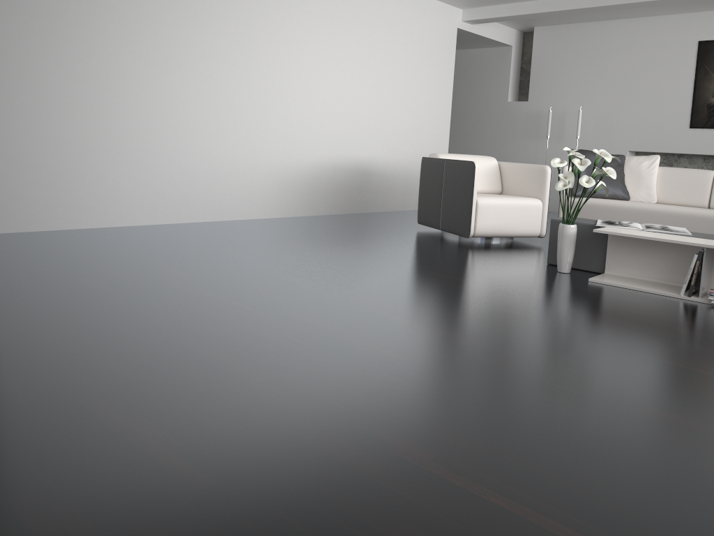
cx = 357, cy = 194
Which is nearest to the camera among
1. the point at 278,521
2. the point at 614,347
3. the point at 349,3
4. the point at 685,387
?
the point at 278,521

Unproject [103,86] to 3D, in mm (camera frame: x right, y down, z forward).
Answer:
(-1844, -780, 4467)

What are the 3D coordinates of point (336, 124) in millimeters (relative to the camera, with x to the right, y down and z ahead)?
(-210, -710, 6257)

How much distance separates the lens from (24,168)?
4130 mm

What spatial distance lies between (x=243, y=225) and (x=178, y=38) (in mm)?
1590

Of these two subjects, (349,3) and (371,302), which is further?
(349,3)

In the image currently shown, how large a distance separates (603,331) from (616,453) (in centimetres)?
116

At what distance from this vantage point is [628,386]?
6.54ft

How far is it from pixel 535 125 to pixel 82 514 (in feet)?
26.4

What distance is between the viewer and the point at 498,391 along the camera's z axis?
1.88 meters

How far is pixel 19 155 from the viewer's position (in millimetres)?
4098

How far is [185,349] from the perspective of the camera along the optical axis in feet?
6.84

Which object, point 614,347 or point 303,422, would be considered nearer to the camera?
point 303,422

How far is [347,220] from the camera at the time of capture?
19.5 feet

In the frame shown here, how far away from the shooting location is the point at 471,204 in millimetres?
4822

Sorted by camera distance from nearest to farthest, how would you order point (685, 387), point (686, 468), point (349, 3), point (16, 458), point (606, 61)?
point (16, 458), point (686, 468), point (685, 387), point (349, 3), point (606, 61)

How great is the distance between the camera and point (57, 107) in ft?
13.9

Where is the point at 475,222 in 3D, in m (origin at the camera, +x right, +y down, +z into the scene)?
(0.94, 0.23, 4.86)

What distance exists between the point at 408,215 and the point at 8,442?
18.1 feet

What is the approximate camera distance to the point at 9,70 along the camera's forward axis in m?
4.00

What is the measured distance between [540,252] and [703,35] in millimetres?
4159

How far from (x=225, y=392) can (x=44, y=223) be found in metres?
3.11

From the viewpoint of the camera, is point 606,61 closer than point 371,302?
No
